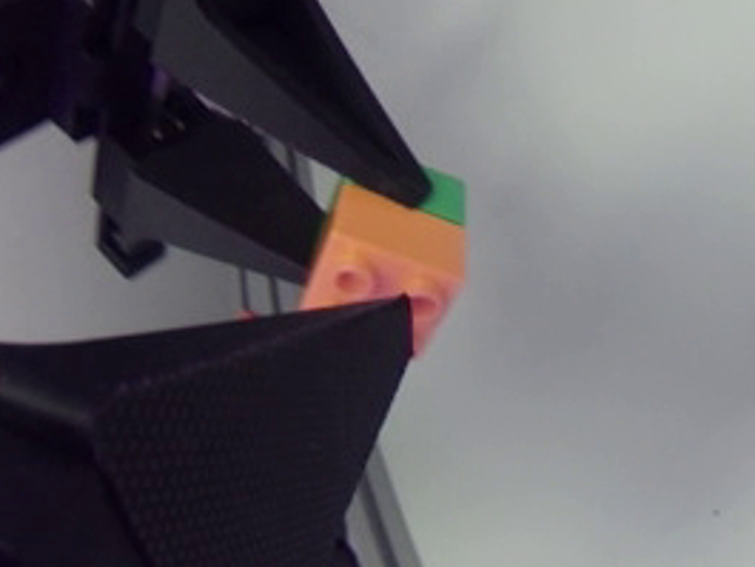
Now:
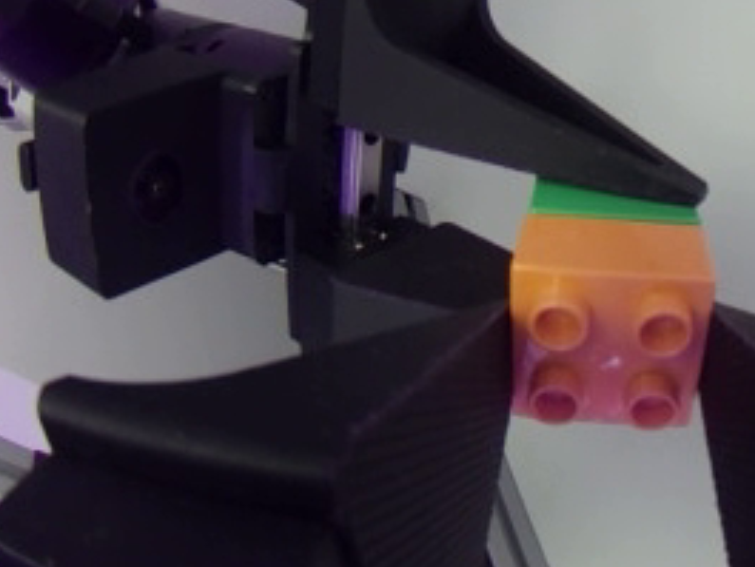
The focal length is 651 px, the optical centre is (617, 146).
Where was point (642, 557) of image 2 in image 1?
[482, 486]
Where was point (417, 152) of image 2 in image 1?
hidden
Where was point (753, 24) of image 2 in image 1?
out of view
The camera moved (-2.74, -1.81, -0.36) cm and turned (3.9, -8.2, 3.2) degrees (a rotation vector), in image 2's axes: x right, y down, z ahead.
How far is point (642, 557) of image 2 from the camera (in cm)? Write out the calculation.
In image 1: (482, 486)
Lens distortion: too large to triangulate
Depth by eye ≈ 27.1 cm
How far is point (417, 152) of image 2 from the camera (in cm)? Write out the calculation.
In image 1: hidden, so can't triangulate
Depth by eye ≈ 64.5 cm
